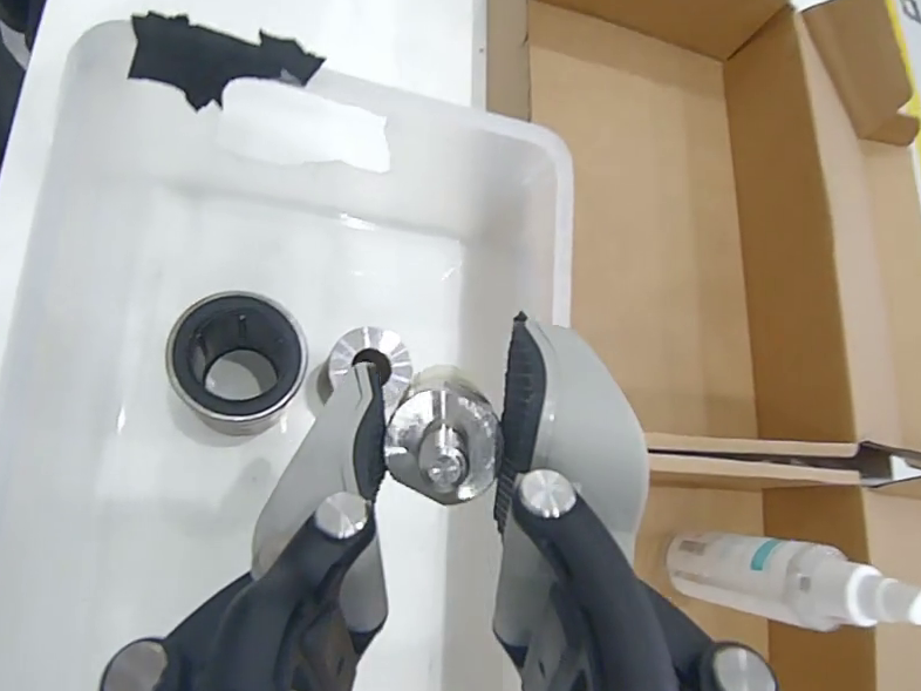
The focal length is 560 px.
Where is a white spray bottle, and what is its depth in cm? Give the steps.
Position in the image: (795, 581)
Opposite edges: (796, 627), (810, 542)
Size in pixels = √((810 - 796)² + (627 - 542)²) = 86 px
Physical size ≈ 4.0 cm
Depth = focal length × physical size / size in pixels = 560 × 4.0 / 86 = 26.0 cm
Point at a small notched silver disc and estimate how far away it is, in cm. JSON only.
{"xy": [367, 344], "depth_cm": 25.3}
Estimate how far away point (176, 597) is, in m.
0.254
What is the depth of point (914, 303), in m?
0.494
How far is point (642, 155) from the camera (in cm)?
39.4
